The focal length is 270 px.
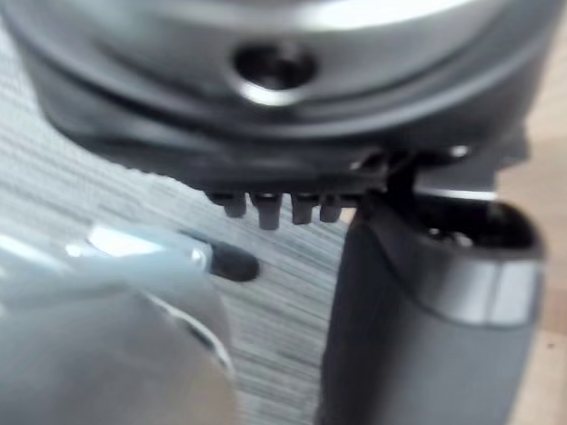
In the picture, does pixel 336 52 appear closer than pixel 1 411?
Yes

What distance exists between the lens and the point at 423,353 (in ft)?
0.14

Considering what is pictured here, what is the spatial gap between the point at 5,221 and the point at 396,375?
656 millimetres

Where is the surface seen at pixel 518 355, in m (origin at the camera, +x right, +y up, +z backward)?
(0.040, -0.024, -0.042)

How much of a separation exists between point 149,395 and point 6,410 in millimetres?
52

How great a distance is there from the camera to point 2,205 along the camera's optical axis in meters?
0.48

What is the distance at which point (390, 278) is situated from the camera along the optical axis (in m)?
0.05

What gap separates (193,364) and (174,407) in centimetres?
2.6

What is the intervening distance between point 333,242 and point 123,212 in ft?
1.41

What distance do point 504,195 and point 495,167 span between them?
0.27 meters

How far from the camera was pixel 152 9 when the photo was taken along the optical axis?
41mm

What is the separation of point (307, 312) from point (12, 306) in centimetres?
53.8

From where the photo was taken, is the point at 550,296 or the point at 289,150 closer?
the point at 289,150

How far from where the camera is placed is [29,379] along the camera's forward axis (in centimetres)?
8.3

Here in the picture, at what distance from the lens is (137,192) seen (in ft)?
1.74

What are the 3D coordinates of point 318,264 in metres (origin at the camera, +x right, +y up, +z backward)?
(0.080, -0.121, -0.597)

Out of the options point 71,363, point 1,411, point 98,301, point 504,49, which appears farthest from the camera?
point 98,301

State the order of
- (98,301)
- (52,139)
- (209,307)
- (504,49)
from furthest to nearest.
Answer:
(52,139) → (209,307) → (98,301) → (504,49)

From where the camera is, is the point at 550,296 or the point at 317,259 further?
the point at 317,259

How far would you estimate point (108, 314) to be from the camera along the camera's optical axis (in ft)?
0.40

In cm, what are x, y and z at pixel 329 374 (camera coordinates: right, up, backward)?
(1.1, -4.0, -6.4)

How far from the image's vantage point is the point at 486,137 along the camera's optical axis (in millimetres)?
48

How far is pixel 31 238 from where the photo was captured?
0.48 meters
